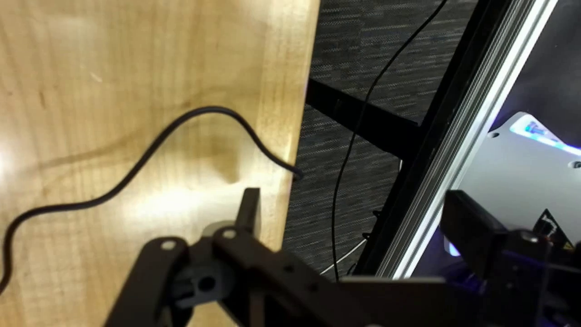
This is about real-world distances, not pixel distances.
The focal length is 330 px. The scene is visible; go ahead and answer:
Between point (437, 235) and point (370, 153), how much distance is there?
42.49 inches

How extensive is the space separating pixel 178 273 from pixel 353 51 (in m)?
1.260

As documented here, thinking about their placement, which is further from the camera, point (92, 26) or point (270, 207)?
point (270, 207)

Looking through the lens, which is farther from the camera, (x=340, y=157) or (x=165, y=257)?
(x=340, y=157)

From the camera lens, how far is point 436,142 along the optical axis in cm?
36.6

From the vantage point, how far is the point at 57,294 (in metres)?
0.164

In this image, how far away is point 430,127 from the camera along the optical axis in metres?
0.376

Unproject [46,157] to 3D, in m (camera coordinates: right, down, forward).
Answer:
(-0.102, -0.003, 0.139)

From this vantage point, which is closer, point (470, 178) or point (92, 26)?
point (92, 26)

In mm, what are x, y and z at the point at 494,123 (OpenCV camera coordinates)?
(231, -46, 379)

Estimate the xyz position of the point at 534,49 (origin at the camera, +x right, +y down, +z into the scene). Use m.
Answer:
(0.258, -0.121, 0.353)

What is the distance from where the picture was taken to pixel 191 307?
11.2 centimetres

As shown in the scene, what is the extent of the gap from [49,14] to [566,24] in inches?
17.99

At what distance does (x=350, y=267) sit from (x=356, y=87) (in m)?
0.928

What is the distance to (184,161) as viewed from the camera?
0.160 metres

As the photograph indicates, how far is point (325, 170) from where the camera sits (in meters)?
1.440

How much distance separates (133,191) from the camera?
0.157 metres

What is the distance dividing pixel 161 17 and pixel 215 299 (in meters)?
0.110

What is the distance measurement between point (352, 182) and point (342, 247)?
356 mm

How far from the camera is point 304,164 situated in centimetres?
138.8

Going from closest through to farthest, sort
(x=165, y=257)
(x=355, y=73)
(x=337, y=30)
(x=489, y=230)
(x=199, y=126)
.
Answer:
(x=165, y=257), (x=489, y=230), (x=199, y=126), (x=337, y=30), (x=355, y=73)

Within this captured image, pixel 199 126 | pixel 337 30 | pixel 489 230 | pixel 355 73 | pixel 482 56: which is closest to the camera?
pixel 489 230

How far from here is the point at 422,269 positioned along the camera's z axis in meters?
0.430
